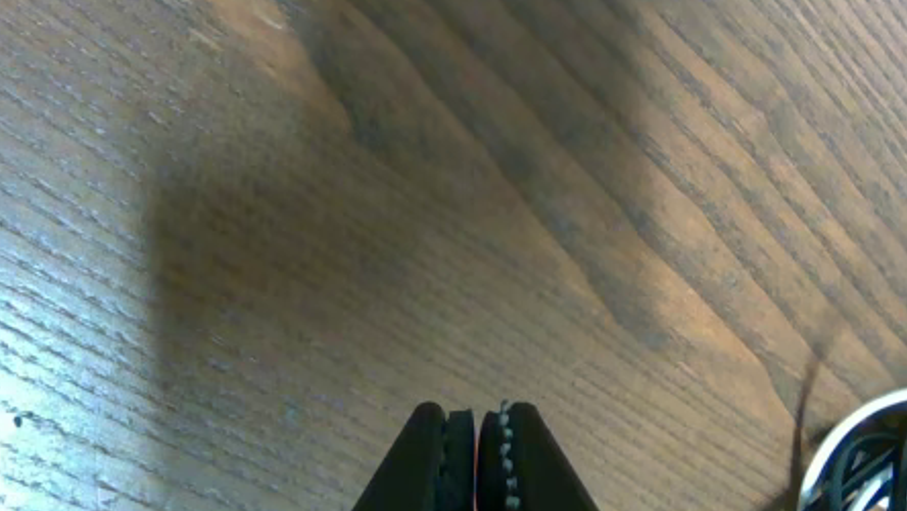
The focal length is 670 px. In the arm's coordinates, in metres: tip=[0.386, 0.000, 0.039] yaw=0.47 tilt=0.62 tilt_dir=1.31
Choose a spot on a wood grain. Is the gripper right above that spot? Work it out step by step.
Wood grain: at (340, 127)
Spot straight below the gripper: (373, 363)
Error right in the picture: about -0.008 m
Error up in the picture: about 0.050 m
Picture right, in the arm's axes = (cos(yaw), sin(yaw)) = (cos(0.47), sin(0.47)) = (0.892, 0.453)
Picture up, in the arm's axes = (-sin(yaw), cos(yaw)) = (-0.453, 0.892)
Move = error right * picture right + error up * picture up = -0.008 * (0.892, 0.453) + 0.050 * (-0.453, 0.892) = (-0.030, 0.041) m
New position = tip + move = (0.386, 0.000) + (-0.030, 0.041) = (0.356, 0.041) m
Length of the move = sqrt((-0.030)^2 + 0.041^2) = 0.051 m
Lined up (within 0.02 m)? 0.051 >= 0.02, so no
